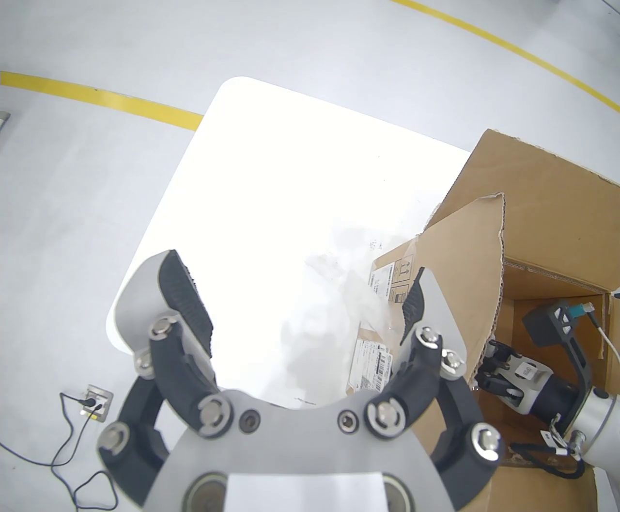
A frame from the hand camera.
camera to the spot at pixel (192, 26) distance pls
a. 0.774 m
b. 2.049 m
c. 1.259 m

c

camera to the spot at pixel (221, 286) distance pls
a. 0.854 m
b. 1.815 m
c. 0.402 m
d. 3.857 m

c

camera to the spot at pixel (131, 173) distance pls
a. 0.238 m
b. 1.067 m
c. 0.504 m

b

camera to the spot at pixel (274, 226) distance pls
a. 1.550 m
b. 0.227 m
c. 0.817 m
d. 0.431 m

d

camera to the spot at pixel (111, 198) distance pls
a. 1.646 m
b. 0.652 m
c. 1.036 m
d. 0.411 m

c

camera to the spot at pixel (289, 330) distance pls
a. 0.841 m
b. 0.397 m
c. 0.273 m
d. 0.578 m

b

